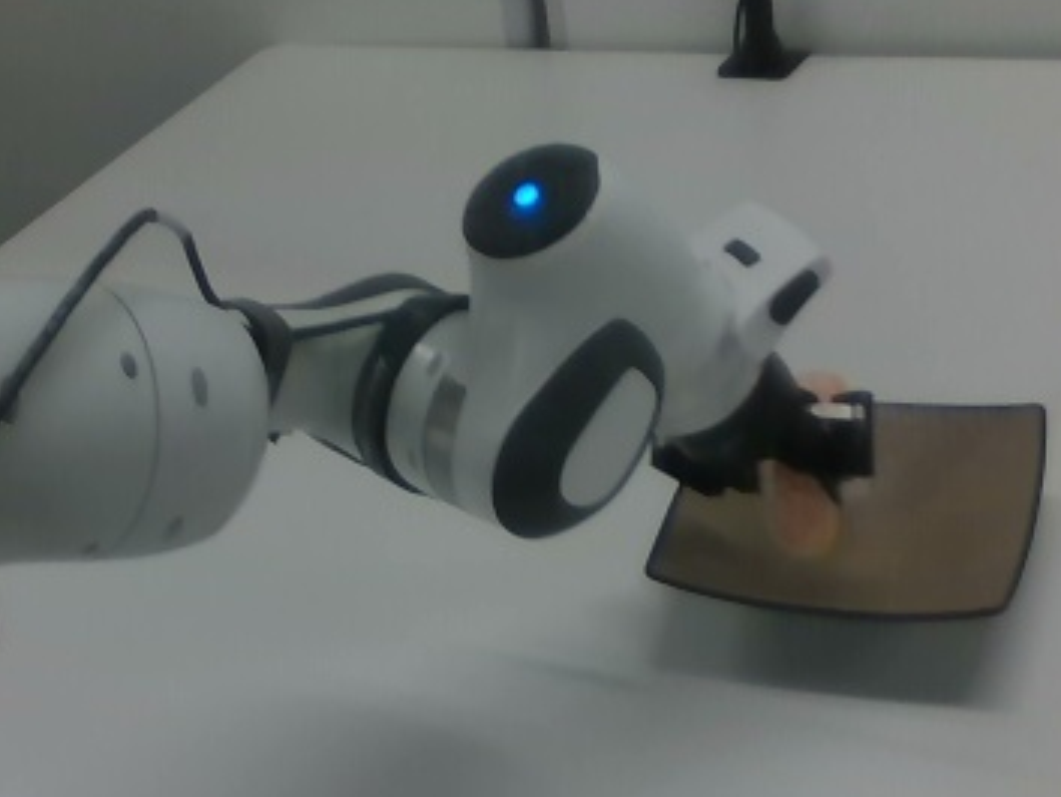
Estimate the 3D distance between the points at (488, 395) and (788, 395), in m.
0.222
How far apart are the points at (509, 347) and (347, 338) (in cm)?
9.8
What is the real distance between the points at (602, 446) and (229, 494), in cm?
22.0
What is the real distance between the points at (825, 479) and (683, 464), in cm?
8.1
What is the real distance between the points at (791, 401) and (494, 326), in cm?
22.6
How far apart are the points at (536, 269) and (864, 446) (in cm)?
28.1
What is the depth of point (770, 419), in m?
0.971
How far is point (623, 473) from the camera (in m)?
0.864
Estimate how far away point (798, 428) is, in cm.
99.9
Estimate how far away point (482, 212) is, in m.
0.846
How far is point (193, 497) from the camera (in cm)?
68.5
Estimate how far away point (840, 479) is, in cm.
106.1
